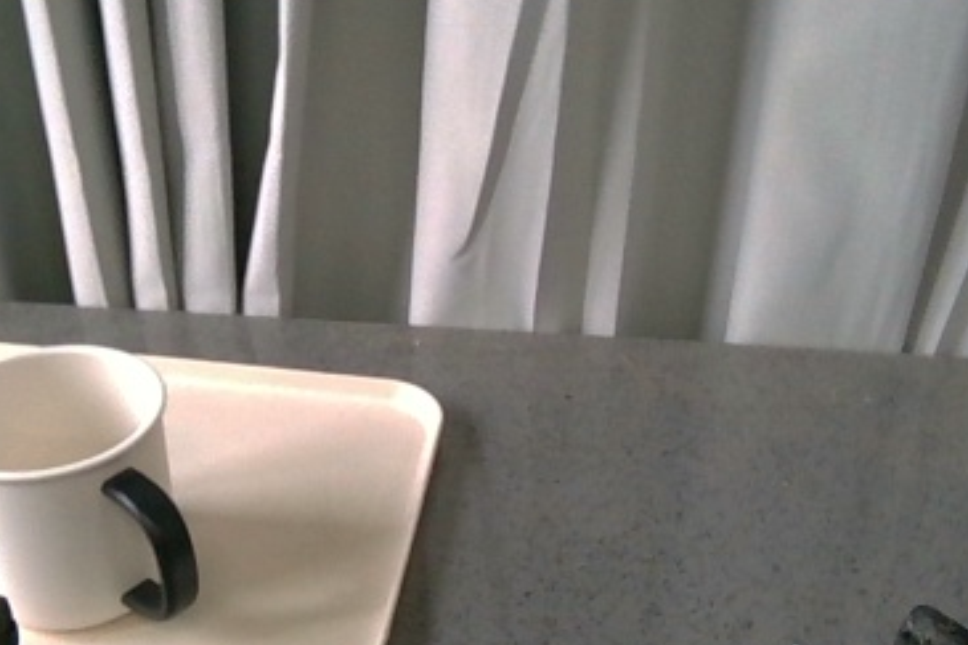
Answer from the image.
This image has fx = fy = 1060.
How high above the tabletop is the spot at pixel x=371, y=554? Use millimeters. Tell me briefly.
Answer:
It's 0mm up.
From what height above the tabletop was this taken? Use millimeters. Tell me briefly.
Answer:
The camera is at 314mm.
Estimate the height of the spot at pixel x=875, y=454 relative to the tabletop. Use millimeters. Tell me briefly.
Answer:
Its height is 0mm.
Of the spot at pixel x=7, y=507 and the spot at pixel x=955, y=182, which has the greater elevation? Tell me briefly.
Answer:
It's the spot at pixel x=955, y=182.
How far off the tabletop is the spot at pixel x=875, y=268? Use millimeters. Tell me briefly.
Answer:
Its height is 61mm.
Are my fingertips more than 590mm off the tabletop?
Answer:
No.
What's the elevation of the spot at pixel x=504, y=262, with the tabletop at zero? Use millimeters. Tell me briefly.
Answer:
It's 52mm up.
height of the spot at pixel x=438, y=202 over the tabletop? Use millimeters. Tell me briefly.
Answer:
It's 86mm up.
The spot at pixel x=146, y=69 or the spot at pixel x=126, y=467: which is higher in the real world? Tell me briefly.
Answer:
The spot at pixel x=146, y=69 is higher.
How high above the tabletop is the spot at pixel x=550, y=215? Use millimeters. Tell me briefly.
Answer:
It's 84mm up.
